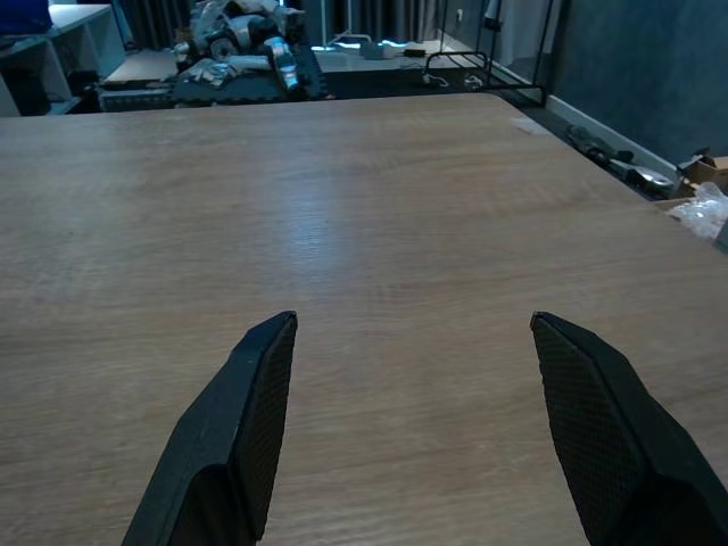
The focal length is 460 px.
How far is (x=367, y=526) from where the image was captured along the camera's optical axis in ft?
0.528

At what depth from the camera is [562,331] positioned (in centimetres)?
9.3

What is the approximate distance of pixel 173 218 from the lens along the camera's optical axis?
327mm

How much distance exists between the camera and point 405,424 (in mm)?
195

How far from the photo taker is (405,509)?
0.167m

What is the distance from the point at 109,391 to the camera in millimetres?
209

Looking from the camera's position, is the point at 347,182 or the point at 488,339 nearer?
the point at 488,339

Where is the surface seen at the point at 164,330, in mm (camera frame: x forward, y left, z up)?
(240, 103, -30)

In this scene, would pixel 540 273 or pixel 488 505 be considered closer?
pixel 488 505

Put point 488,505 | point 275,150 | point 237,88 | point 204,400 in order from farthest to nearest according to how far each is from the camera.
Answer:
point 237,88, point 275,150, point 488,505, point 204,400

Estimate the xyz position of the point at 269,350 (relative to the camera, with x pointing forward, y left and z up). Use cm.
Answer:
(8.6, 1.7, -1.5)

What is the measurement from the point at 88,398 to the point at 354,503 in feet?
0.420

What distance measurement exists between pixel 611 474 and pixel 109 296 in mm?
260

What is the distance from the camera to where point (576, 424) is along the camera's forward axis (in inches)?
3.33

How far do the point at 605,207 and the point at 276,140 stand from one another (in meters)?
0.298

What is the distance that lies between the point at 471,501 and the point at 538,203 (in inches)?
9.87

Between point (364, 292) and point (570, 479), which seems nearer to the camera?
point (570, 479)

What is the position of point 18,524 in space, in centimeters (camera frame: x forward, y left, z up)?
(16.2, 12.0, -8.8)

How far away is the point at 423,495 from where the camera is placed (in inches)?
6.74

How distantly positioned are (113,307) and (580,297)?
261 mm

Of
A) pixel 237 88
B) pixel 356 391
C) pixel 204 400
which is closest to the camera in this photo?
pixel 204 400

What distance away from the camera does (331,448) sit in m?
0.183

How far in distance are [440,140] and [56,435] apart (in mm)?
387
